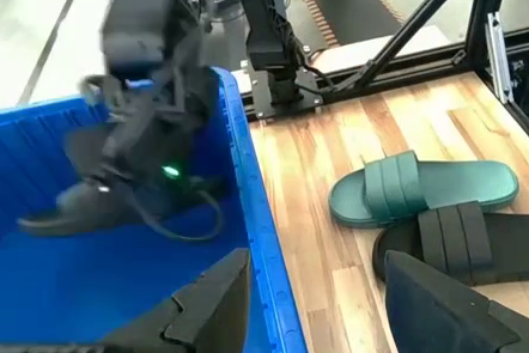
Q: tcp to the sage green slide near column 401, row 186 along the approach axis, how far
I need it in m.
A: 0.393 metres
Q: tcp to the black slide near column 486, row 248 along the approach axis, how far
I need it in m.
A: 0.304 metres
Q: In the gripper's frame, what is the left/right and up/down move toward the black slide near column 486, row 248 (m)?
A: right by 0.217 metres, down by 0.146 metres
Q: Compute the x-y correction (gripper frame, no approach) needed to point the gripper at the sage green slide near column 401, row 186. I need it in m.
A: right by 0.137 metres, down by 0.099 metres
